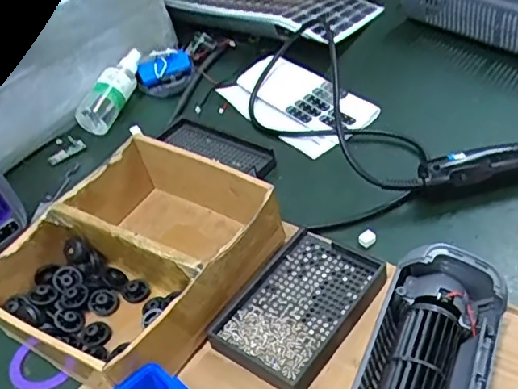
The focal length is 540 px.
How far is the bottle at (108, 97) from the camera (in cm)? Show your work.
Endpoints: (139, 50), (85, 131)
Physical size ≈ 12.1 cm
Size in the image = √((139 - 85)² + (131 - 50)²) = 97 px
Depth = focal length × physical size / size in the image = 540 × 12.1 / 97 = 67.4 cm
